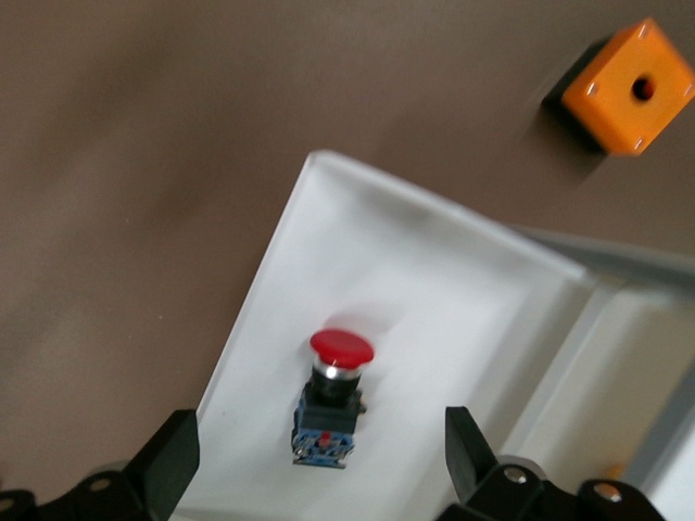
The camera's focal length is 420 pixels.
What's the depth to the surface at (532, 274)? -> The camera is separated from the surface at (532, 274) by 255 mm.
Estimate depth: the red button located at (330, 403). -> From the viewpoint of this photo, the red button located at (330, 403) is 249 mm away.
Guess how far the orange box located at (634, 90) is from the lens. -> The estimated depth of the orange box located at (634, 90) from the camera is 347 mm.
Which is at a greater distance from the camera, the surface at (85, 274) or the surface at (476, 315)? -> Between the surface at (476, 315) and the surface at (85, 274), the one that lies farther from the camera is the surface at (85, 274).
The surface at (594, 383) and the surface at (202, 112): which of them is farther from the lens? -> Checking the surface at (594, 383) against the surface at (202, 112), the farther from the camera turns out to be the surface at (202, 112).
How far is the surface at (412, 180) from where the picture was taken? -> The camera sees the surface at (412, 180) at a depth of 403 mm.
